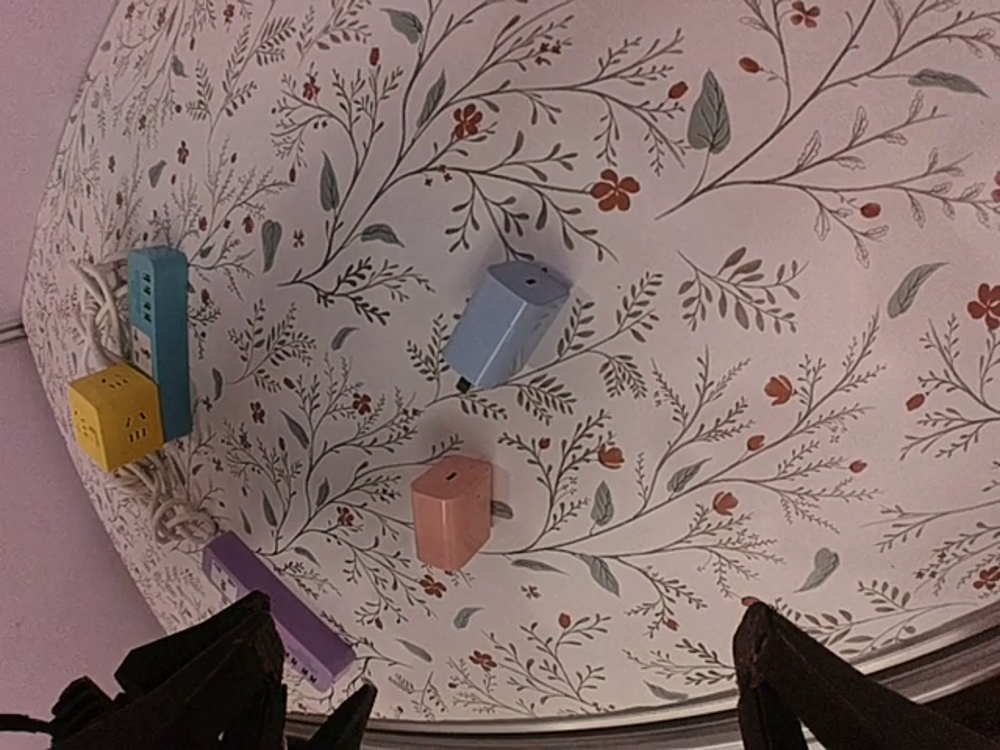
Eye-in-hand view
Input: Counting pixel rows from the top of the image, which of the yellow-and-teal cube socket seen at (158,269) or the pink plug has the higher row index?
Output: the pink plug
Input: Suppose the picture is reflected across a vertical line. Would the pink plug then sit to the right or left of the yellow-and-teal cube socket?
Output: left
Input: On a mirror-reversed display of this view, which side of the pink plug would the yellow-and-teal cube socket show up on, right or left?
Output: right
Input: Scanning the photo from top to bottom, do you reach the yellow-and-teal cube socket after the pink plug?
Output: no
